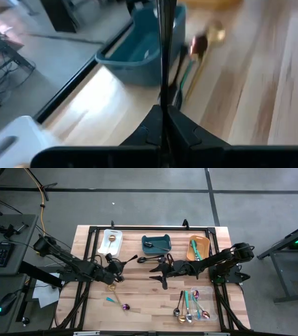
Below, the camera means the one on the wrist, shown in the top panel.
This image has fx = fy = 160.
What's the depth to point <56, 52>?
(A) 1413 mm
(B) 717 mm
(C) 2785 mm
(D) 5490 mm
(C) 2785 mm
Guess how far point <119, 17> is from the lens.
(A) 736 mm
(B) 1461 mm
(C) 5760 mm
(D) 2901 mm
(D) 2901 mm
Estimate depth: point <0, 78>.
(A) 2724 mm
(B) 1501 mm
(A) 2724 mm
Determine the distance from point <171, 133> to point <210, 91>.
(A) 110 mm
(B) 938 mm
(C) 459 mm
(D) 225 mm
(D) 225 mm
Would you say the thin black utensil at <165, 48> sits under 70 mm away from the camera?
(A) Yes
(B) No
(B) No
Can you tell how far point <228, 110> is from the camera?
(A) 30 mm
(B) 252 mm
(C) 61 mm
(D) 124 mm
(B) 252 mm
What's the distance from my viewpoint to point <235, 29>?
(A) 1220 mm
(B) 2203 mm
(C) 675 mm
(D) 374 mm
(D) 374 mm
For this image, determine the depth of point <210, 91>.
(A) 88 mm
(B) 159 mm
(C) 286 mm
(C) 286 mm
